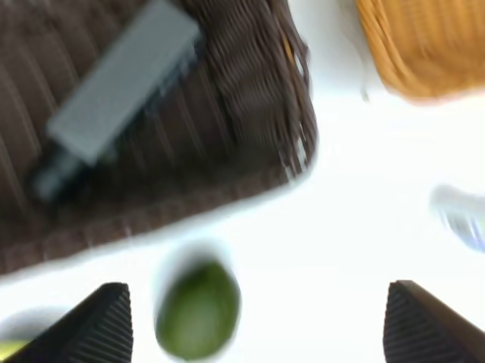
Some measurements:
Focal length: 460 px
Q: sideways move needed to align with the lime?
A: 1.4 inches left
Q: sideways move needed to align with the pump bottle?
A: 3.0 inches left
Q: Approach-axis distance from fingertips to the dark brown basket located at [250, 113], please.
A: About 7.6 inches
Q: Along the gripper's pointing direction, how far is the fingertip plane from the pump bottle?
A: About 6.3 inches
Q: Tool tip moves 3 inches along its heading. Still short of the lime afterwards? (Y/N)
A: Y
